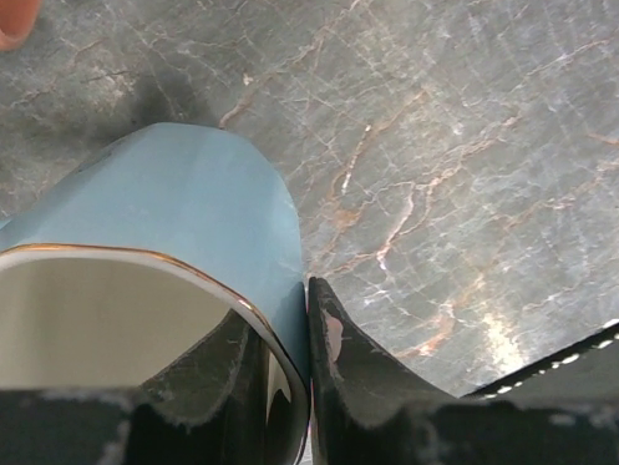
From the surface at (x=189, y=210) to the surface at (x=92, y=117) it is 12.8 centimeters.
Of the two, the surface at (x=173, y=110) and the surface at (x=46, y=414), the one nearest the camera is the surface at (x=46, y=414).
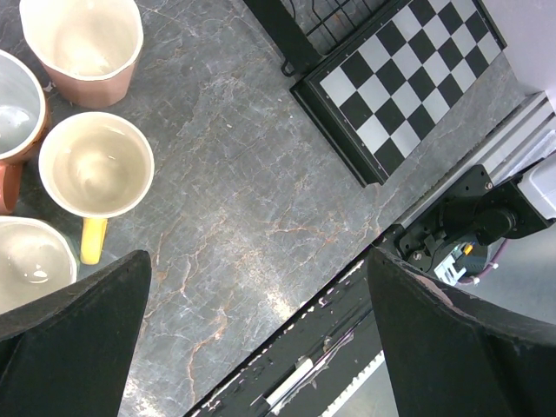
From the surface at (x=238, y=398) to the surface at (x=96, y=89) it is 34.7 centimeters.
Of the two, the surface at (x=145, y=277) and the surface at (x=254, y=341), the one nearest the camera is the surface at (x=145, y=277).
